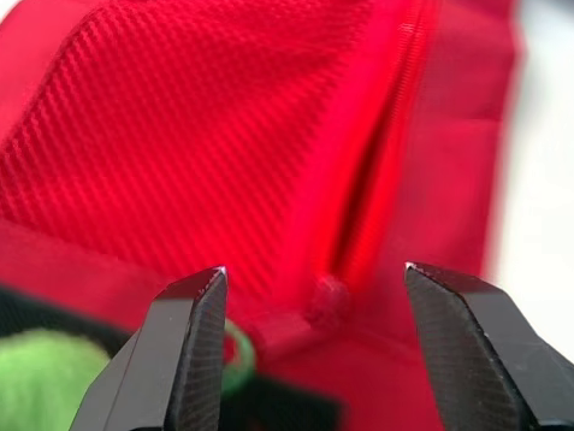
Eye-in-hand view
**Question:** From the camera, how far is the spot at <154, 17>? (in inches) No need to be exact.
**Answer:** 7 in

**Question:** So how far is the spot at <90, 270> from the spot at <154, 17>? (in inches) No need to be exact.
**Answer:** 4 in

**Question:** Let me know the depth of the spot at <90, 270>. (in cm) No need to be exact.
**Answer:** 13 cm

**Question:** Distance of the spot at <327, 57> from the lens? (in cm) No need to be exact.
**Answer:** 17 cm

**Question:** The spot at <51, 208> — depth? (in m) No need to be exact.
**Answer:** 0.14 m

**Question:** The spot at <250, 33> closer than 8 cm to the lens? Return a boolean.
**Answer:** false

